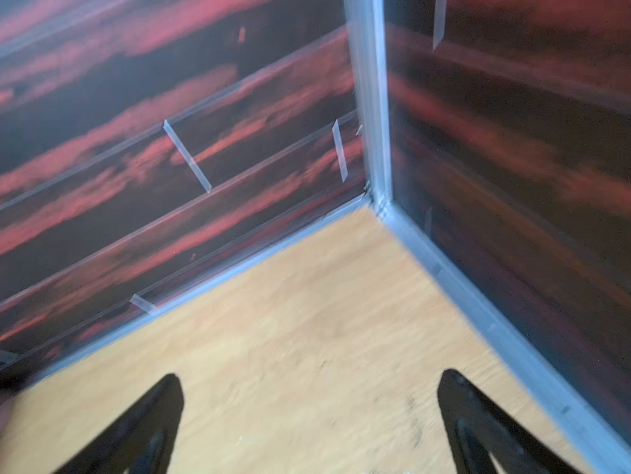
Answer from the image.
**Question:** I want to know how far the surface at (32,389) is from the camera.
a: 9.2in b: 18.2in
**Answer:** b

**Question:** Is the surface at (304,392) or the surface at (74,16) the nearer one?
a: the surface at (74,16) b: the surface at (304,392)
**Answer:** a

**Question:** What distance is the surface at (165,264) from the camera at?
a: 18.3in b: 9.1in
**Answer:** a

**Question:** Looking at this photo, would you say the surface at (616,374) is nearer to the camera than the surface at (450,173)?
a: Yes b: No
**Answer:** a

**Question:** What's the 3D distance the surface at (129,72) to the surface at (32,389)?
a: 36.2in b: 7.9in c: 21.8in d: 13.1in
**Answer:** c

**Question:** Along the viewing direction, how far away is the surface at (129,72)?
a: 7.4in b: 11.2in
**Answer:** b

**Question:** Not the pixel distance, the real one: how far is the surface at (74,16) from the surface at (450,173)?
a: 17.0in b: 36.1in
**Answer:** a

